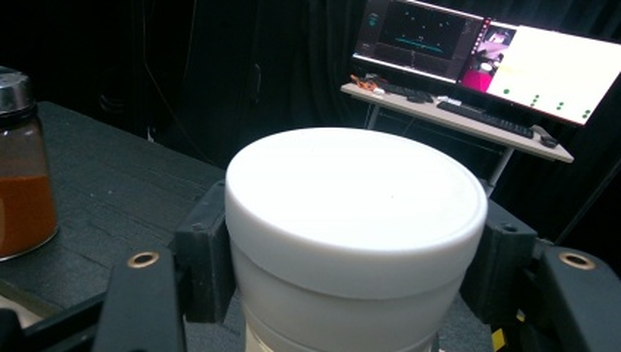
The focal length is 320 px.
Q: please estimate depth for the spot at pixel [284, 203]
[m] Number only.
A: 0.064
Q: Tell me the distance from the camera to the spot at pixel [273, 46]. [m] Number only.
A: 1.763
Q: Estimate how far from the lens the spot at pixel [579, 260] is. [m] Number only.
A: 0.065
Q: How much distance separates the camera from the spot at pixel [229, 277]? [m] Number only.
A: 0.079
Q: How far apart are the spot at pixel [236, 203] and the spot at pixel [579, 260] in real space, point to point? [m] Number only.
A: 0.071
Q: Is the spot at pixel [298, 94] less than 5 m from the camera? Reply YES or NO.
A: YES
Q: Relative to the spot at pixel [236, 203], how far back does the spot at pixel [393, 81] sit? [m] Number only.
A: 1.627
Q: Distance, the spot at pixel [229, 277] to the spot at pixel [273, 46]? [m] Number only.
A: 1.850
